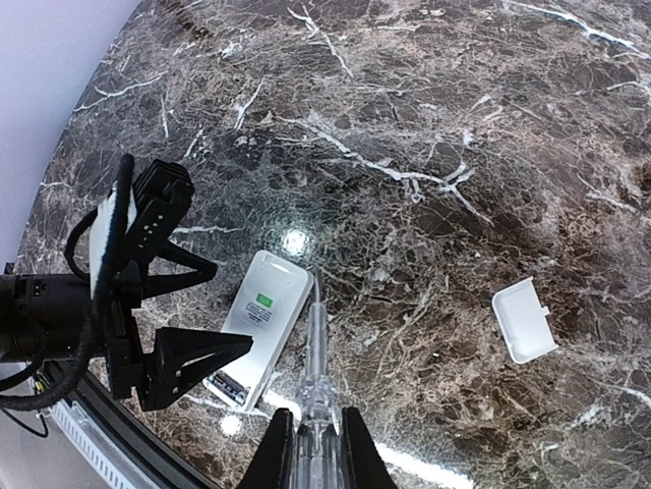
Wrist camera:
> Is the point at 73,402 further back in the scene than the point at 512,150? True or false?
true
> the depth at the point at 455,259 (inches)? Round it.
10 inches
> Say whether the point at 84,158 is located less than 10 inches from the camera that shot this. True or false?
false
> Estimate how far from the lens the point at 208,263 is. (in inches) Round it.
11 inches
> For the point at 487,459 and the point at 291,348, which is farther from the camera?
the point at 291,348
